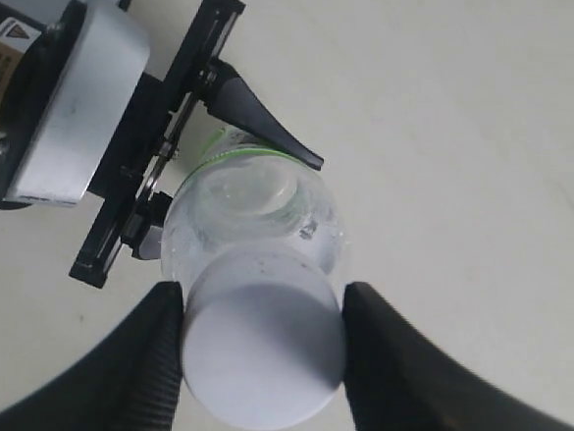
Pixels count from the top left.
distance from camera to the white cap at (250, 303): 10 centimetres
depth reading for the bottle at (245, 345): 9 centimetres
